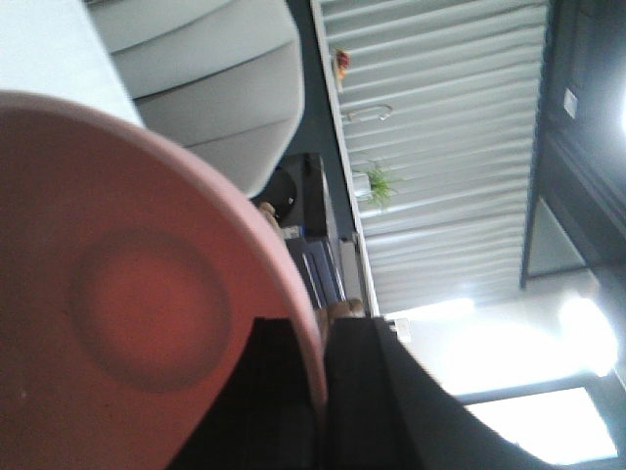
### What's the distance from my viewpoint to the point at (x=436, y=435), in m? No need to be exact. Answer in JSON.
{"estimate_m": 0.08}

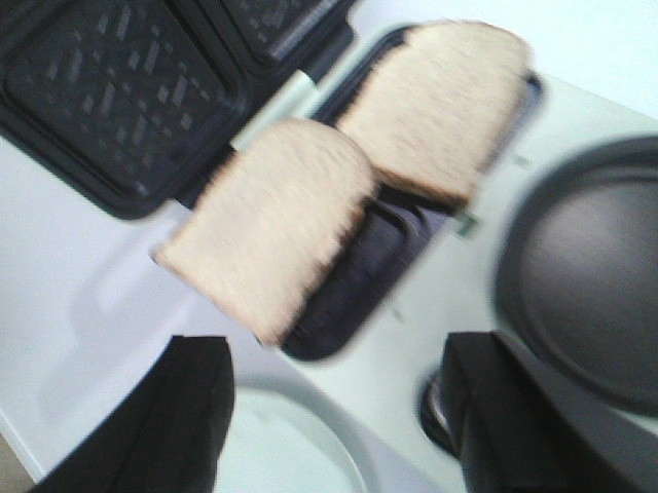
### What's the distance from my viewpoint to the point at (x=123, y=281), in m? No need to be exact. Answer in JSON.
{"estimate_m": 0.42}

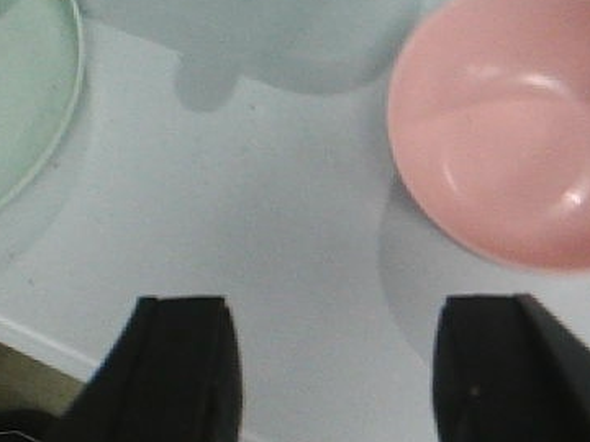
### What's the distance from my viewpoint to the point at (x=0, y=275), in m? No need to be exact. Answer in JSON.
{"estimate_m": 0.37}

